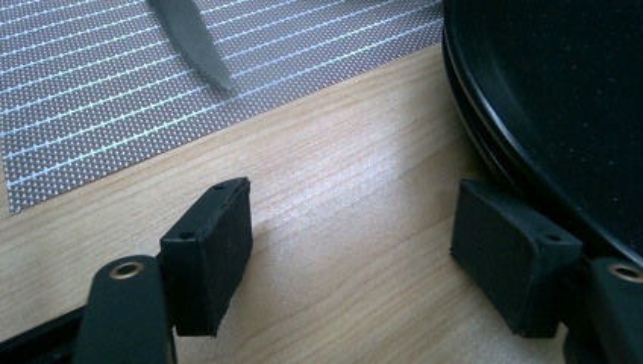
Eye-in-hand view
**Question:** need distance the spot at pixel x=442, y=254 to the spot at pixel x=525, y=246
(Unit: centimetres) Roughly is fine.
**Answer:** 4 centimetres

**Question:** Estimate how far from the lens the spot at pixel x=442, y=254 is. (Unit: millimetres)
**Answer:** 105 millimetres

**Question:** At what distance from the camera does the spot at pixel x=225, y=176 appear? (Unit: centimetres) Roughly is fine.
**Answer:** 12 centimetres

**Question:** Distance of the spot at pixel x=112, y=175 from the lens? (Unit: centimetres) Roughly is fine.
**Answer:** 12 centimetres

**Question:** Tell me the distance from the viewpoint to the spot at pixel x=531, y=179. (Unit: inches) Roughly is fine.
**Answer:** 3 inches

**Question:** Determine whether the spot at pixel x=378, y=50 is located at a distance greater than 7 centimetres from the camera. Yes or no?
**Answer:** Yes

